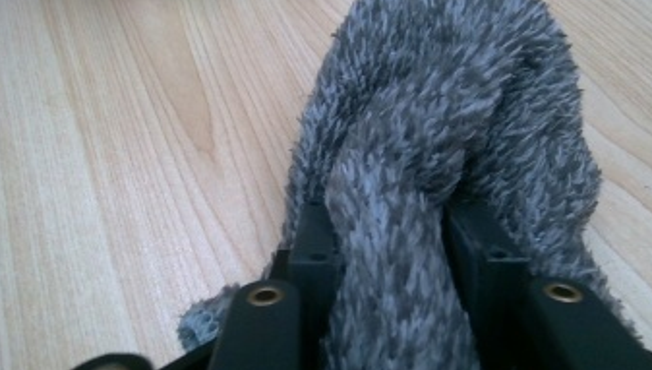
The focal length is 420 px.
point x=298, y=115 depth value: 6.0 in
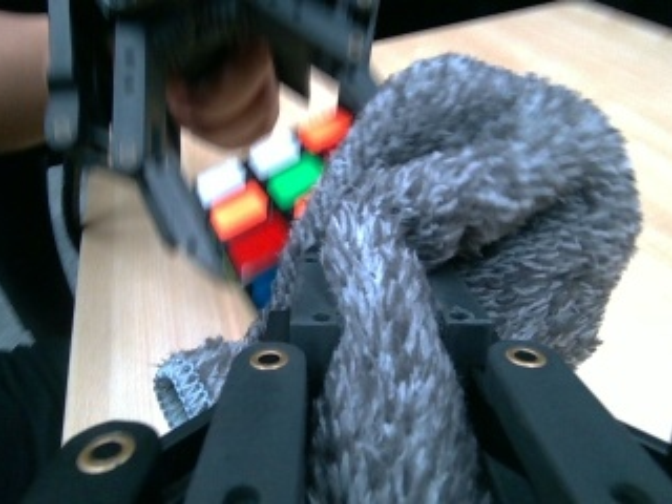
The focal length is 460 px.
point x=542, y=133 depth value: 3.3 in
